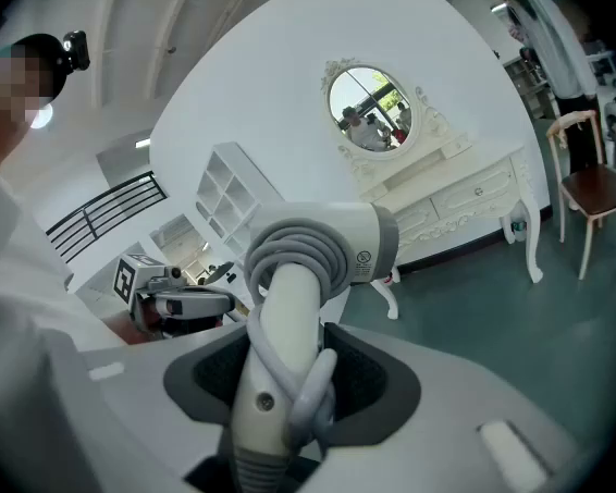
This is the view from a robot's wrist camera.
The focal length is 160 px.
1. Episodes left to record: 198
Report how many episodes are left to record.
198 episodes
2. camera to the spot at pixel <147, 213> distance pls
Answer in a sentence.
From the viewpoint of this photo, the spot at pixel <147, 213> is 7.4 ft away.
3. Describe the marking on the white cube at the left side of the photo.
A black-and-white square marker pattern
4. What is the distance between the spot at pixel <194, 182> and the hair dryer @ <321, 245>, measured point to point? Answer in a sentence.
The actual distance between the spot at pixel <194, 182> and the hair dryer @ <321, 245> is close to 8.8 ft.
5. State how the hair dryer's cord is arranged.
Wrapped around the dryer
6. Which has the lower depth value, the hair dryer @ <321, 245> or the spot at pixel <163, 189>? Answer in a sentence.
Checking the hair dryer @ <321, 245> against the spot at pixel <163, 189>, the one with less depth is the hair dryer @ <321, 245>.
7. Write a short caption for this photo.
A gripper holds a hair dryer in a bright room with a white vanity table and an oval mirror.
